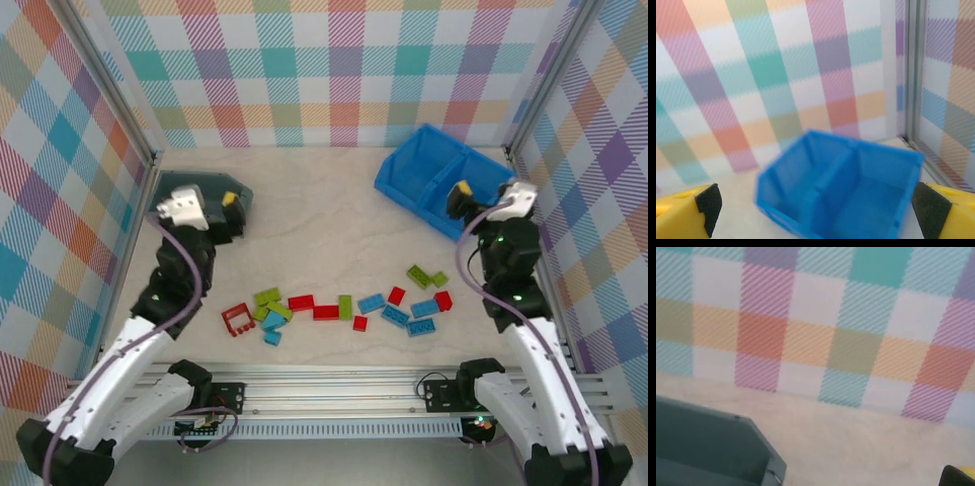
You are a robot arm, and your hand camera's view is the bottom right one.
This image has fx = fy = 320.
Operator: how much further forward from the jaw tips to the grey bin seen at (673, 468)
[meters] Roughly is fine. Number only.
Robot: 0.28
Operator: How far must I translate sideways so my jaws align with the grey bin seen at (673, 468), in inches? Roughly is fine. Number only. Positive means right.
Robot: -6
